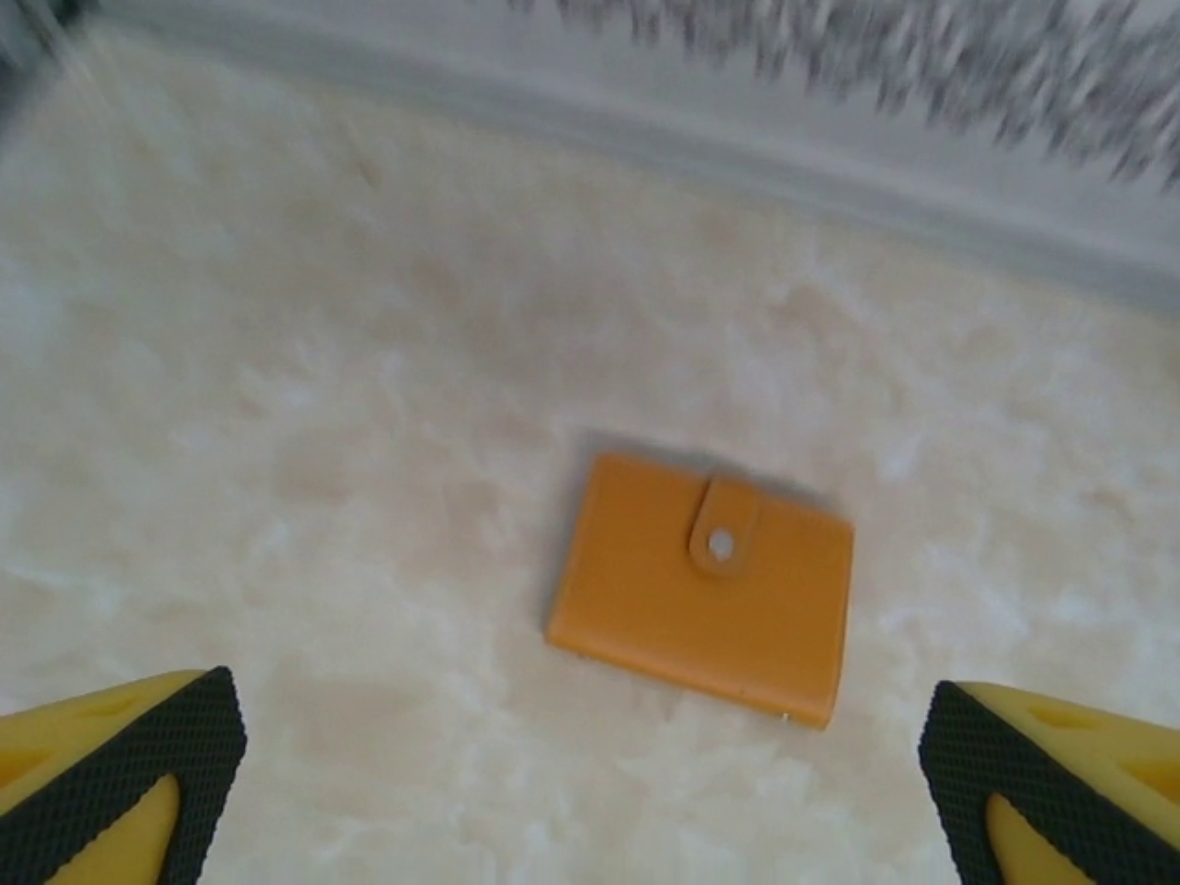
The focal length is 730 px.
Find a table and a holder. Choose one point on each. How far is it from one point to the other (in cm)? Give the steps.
Table: pixel (332, 369), depth: about 29.3 cm
Holder: pixel (703, 585), depth: about 26.1 cm
Offset across the image: about 16.5 cm
Depth offset = 29.3 - 26.1 = 3.2 cm
Straight-line distance = sqrt(offset across the image^2 + depth offset^2) = sqrt(16.5^2 + 3.2^2) = 16.8 cm
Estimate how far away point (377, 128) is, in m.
0.34
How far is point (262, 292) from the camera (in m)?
0.30
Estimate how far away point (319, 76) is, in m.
0.35
